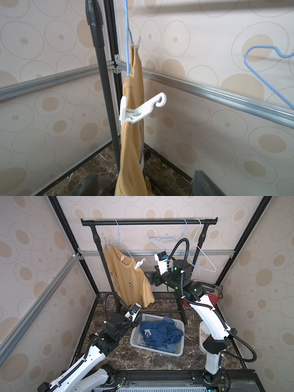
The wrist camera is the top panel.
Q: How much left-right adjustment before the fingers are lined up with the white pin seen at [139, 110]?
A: About 8 mm to the left, I think.
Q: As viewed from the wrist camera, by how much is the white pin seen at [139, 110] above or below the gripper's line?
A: Jog 14 mm up.
